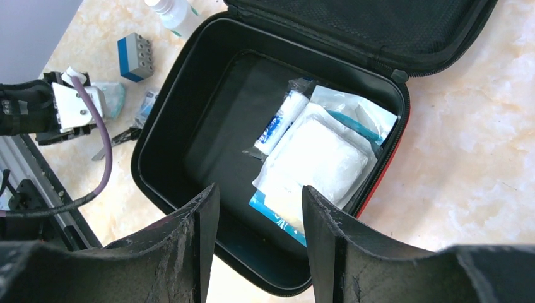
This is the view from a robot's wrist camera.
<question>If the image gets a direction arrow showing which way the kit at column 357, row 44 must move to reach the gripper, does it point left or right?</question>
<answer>left</answer>
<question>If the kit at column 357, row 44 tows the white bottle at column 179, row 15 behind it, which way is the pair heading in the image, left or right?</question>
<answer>right</answer>
